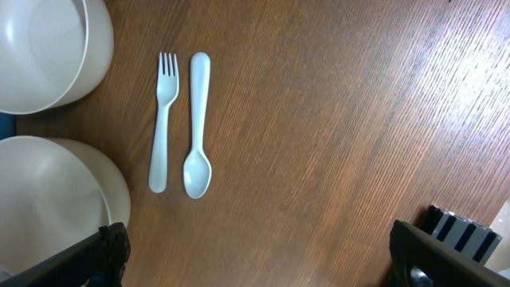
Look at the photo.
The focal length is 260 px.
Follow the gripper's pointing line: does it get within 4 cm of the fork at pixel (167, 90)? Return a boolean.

false

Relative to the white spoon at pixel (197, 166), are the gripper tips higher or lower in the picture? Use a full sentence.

The gripper tips are lower in the picture.

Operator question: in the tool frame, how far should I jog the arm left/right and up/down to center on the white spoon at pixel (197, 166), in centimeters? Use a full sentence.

The alignment correction needed for the white spoon at pixel (197, 166) in gripper coordinates is 6 cm left and 8 cm down.

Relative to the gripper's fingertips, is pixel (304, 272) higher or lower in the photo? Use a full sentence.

In the photo, pixel (304, 272) appears lower than the gripper's fingertips.

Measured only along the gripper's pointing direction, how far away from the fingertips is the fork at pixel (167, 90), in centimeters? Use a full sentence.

Only counting the approach direction, the fork at pixel (167, 90) is forward of the fingertip plane by 21 cm.

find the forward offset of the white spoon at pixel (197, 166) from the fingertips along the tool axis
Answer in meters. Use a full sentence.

Counting only the direction the gripper points, the white spoon at pixel (197, 166) is ahead of the jaw tips by 0.19 m.

